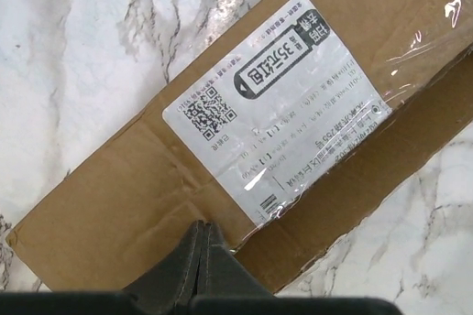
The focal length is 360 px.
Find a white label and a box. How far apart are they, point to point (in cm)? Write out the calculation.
White label: pixel (289, 103), depth ≈ 14.4 cm
Box: pixel (124, 208), depth ≈ 14.7 cm
Difference across the image ≈ 8.0 cm
Depth difference = 14.7 - 14.4 = 0.3 cm
Total distance = sqrt(difference across the image^2 + depth difference^2) = sqrt(8.0^2 + 0.3^2) = 8.0 cm
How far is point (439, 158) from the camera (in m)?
0.231
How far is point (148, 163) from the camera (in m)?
0.145
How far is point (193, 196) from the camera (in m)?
0.147
